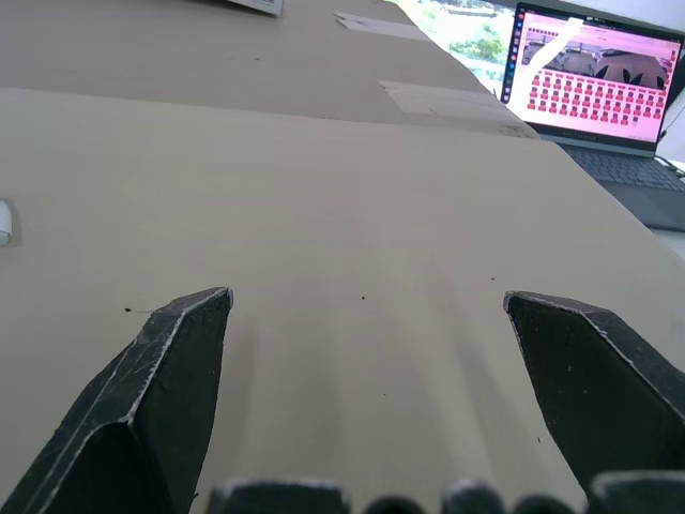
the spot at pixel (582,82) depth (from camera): 79.7cm.
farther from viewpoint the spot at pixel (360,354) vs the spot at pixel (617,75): The spot at pixel (617,75).
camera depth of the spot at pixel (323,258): 16.2cm.
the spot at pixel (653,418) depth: 6.1cm.
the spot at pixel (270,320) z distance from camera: 13.5cm.
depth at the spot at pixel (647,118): 82.4cm.
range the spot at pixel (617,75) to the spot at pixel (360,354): 92.3cm.
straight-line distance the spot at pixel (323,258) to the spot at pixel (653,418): 11.7cm.
